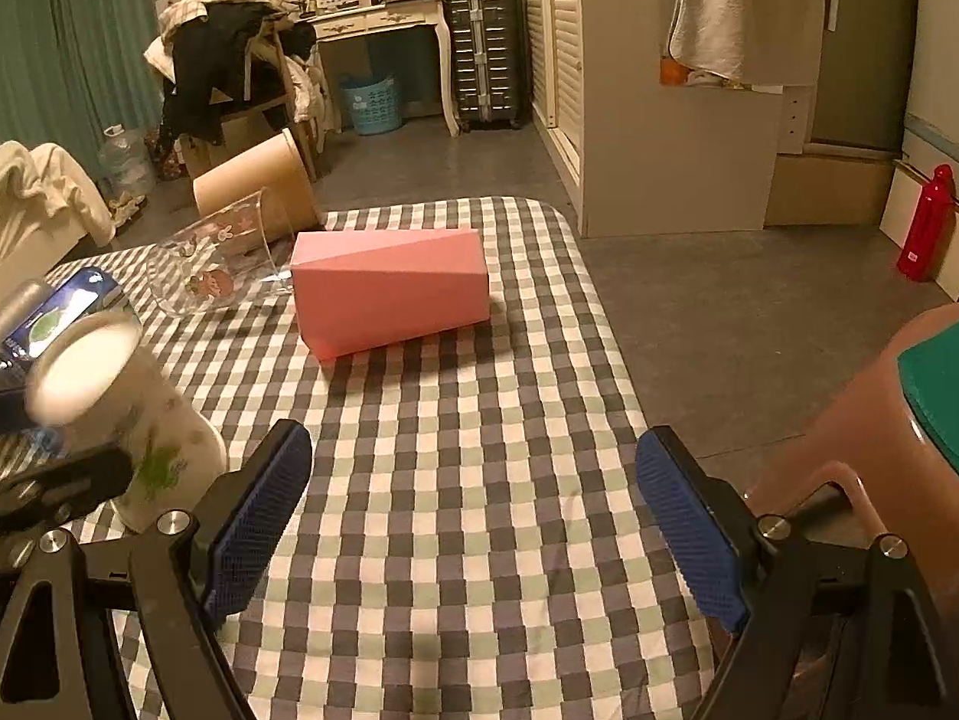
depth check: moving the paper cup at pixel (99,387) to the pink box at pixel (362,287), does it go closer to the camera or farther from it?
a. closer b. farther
b. farther

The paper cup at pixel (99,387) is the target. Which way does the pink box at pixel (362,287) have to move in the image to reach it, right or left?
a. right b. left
b. left

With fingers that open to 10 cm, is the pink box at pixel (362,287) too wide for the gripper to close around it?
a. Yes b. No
b. No

